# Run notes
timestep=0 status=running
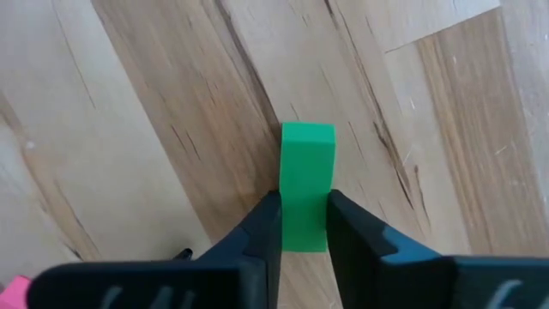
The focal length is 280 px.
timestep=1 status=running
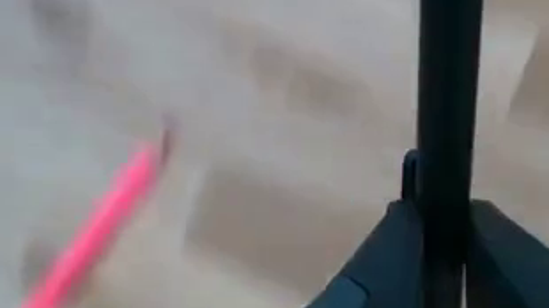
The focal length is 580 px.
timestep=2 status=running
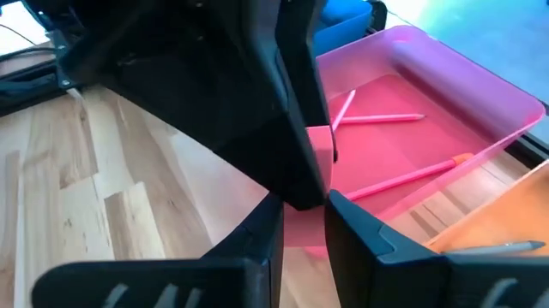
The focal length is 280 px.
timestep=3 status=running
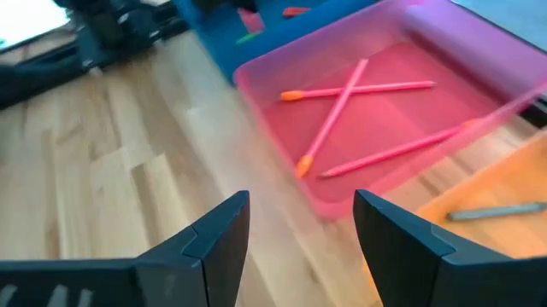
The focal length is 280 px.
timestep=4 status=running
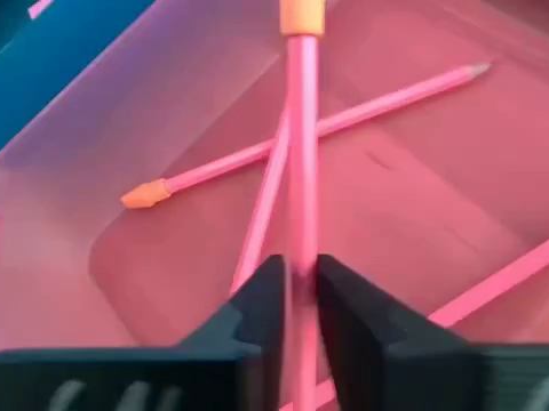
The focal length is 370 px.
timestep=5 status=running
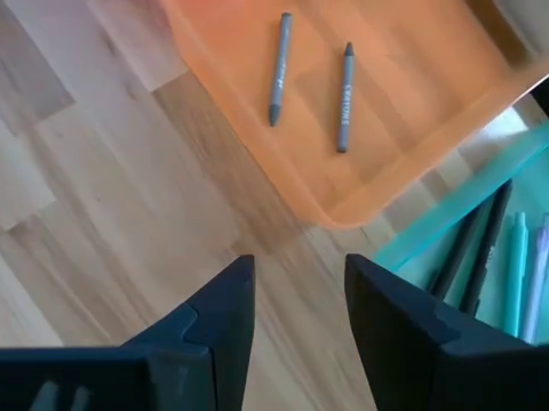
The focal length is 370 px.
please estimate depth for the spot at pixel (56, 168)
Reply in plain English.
It's 235 mm away.
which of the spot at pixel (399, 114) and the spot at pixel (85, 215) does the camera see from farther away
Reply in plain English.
Looks like the spot at pixel (399, 114).
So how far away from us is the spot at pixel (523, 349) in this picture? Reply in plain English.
It's roughly 42 mm from the lens.
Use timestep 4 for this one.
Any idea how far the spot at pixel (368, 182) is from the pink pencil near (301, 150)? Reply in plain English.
Around 84 mm, point to point.
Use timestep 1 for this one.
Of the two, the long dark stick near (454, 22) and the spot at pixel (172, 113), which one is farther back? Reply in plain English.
The spot at pixel (172, 113), it's more distant.
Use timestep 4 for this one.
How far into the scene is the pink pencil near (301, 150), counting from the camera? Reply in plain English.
98 mm or so.
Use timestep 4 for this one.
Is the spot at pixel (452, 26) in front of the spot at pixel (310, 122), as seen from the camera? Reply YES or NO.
NO
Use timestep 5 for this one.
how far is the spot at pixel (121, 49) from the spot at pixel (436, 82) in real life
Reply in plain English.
Somewhere around 246 mm.
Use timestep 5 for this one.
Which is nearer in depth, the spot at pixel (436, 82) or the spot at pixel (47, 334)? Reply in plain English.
The spot at pixel (47, 334) is closer.
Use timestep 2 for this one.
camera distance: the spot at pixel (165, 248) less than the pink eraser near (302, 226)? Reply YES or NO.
NO
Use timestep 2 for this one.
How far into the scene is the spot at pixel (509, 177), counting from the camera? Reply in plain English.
284 mm.
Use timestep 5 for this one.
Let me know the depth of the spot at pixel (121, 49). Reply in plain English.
Depth: 257 mm.
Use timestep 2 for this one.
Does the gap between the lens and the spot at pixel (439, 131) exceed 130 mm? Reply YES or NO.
YES
